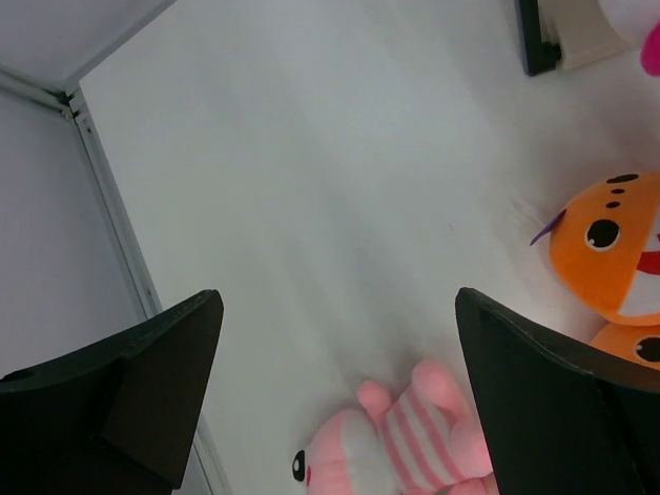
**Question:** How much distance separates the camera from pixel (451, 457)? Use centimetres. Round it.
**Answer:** Looks like 32cm.

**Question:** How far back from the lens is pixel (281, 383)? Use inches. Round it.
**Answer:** It's 18in away.

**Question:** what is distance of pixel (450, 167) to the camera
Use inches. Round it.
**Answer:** Pixel (450, 167) sits about 16in away.

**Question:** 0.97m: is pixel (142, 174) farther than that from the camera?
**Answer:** No.

